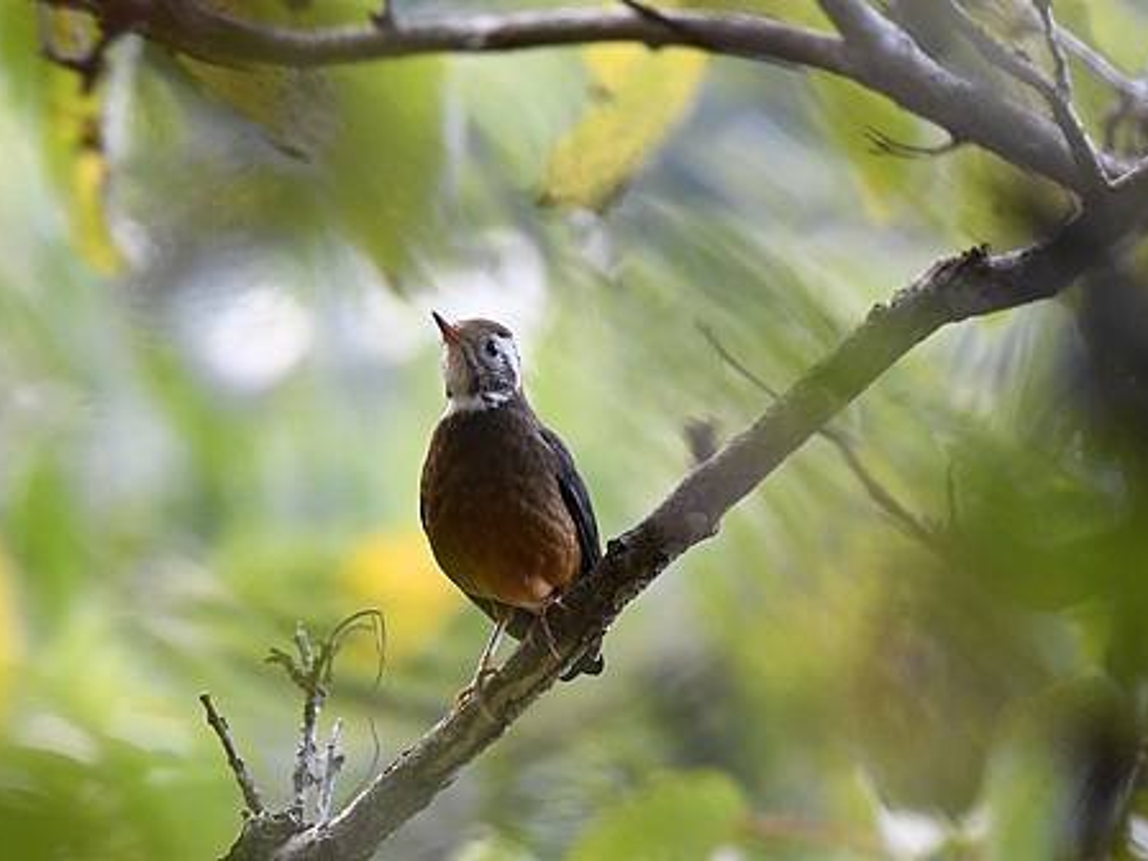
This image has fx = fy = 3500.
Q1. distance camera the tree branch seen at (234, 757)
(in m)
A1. 1.4 metres.

